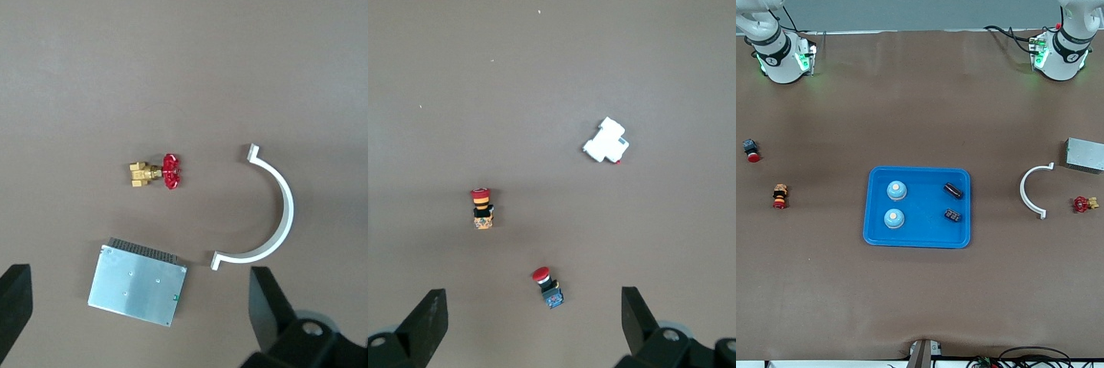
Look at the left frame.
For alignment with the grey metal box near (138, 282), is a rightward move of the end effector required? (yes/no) No.
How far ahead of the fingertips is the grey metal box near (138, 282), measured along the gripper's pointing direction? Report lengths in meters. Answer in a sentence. The fingertips would draw level with the grey metal box near (138, 282) after a forward move of 0.370 m.
